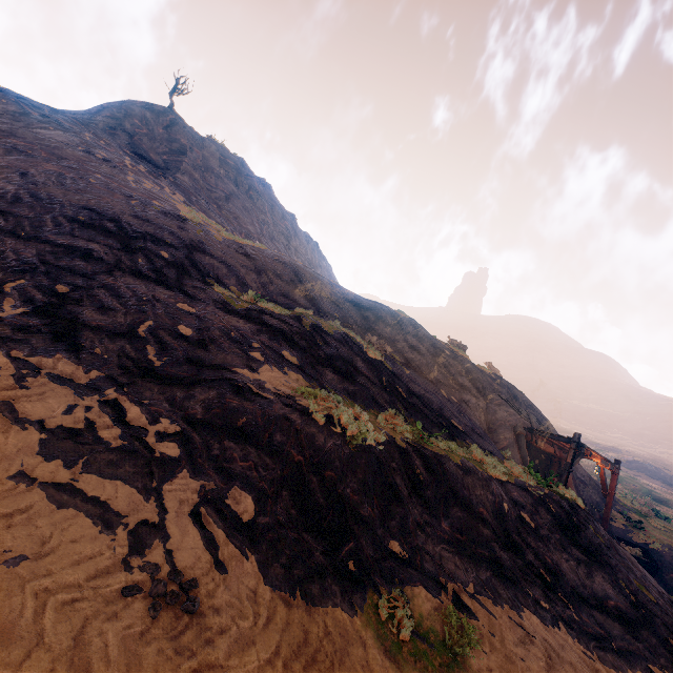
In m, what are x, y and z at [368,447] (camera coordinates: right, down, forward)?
(0.60, 2.08, 6.30)

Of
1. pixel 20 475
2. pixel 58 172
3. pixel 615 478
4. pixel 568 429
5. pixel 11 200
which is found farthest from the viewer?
pixel 568 429

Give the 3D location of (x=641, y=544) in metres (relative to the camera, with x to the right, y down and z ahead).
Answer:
(14.92, 10.15, 16.44)

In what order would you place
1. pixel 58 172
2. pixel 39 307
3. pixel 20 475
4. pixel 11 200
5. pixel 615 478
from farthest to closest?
pixel 615 478
pixel 58 172
pixel 11 200
pixel 39 307
pixel 20 475

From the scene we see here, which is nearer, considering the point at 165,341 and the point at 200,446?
the point at 200,446

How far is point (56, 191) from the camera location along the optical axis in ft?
40.8

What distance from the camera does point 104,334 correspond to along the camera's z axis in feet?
22.4

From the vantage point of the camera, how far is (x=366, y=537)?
520 cm

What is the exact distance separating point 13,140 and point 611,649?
25590 mm

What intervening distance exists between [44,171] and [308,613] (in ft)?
59.1

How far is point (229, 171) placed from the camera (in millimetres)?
32156

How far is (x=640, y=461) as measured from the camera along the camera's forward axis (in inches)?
2233

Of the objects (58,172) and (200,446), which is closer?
(200,446)

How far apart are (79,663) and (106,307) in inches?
274

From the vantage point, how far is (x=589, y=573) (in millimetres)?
7352

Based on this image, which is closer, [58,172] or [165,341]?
[165,341]

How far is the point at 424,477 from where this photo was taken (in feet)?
22.4

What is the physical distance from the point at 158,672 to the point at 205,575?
91 cm

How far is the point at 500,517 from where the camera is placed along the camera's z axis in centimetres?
734

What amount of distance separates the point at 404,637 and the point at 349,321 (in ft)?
37.3

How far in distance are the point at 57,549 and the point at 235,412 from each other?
2.77 meters

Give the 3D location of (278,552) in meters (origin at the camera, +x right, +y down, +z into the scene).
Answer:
(-0.75, 2.77, 4.31)

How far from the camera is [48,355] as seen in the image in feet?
18.6
